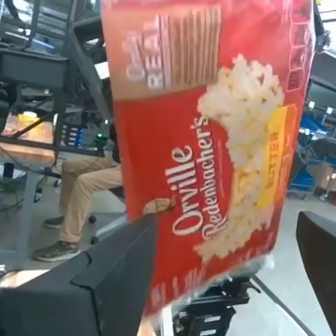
distance camera to the popcorn bag near [210, 140] (cm) = 11.9
TCP vertical move in camera frame for the popcorn bag near [210, 140] = up
sideways move to the popcorn bag near [210, 140] (cm) = left: 0.7
